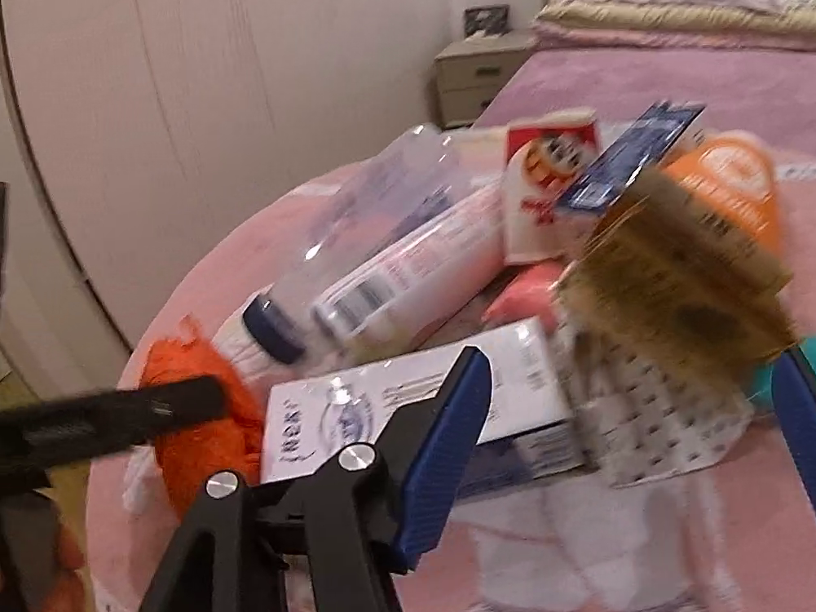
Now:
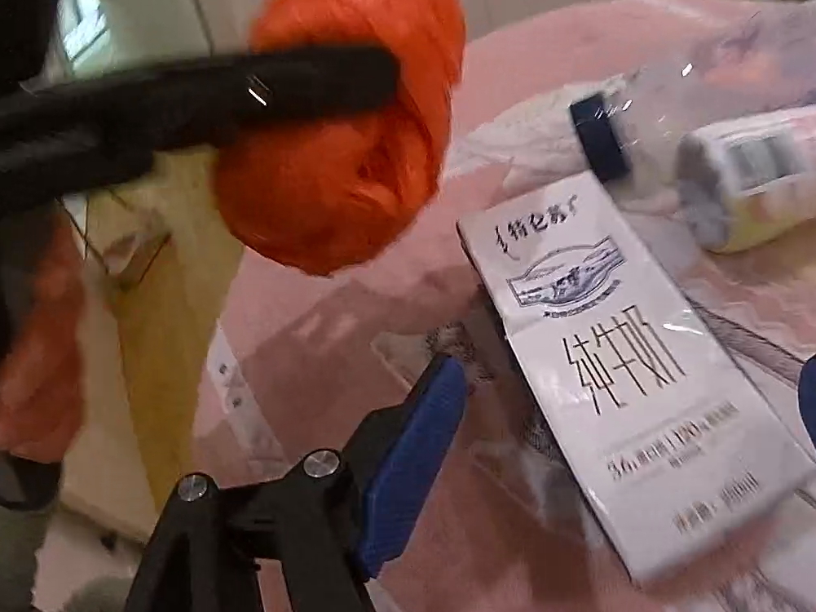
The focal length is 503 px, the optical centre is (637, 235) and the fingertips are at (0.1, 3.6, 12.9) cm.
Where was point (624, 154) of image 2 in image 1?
[289, 339]
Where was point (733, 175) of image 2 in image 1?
[342, 323]
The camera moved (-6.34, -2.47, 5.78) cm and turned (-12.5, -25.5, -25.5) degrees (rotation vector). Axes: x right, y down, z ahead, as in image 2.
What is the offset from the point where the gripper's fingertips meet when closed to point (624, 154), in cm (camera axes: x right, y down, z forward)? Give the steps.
In image 1: (289, 339)
Lens distortion: too large to triangulate
Depth ≈ 20.7 cm
Right of the camera = (x - centre x) * depth / focal length = (624 - 637) * 20.7 / 503 = -0.5 cm
Down from the camera = (y - centre y) * depth / focal length = (154 - 235) * 20.7 / 503 = -3.3 cm
Offset = (right, down, depth) - fingertips = (-0.5, -3.3, 20.7) - (0.1, 3.6, 12.9) = (-0.6, -6.9, 7.8) cm
Between the fingers? no
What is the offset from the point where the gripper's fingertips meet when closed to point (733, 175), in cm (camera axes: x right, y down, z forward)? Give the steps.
In image 1: (342, 323)
Lens distortion: too large to triangulate
Depth ≈ 17.0 cm
Right of the camera = (x - centre x) * depth / focal length = (733 - 637) * 17.0 / 503 = 3.2 cm
Down from the camera = (y - centre y) * depth / focal length = (175 - 235) * 17.0 / 503 = -2.0 cm
Offset = (right, down, depth) - fingertips = (3.2, -2.0, 17.0) - (0.1, 3.6, 12.9) = (3.1, -5.6, 4.1) cm
Between the fingers? no
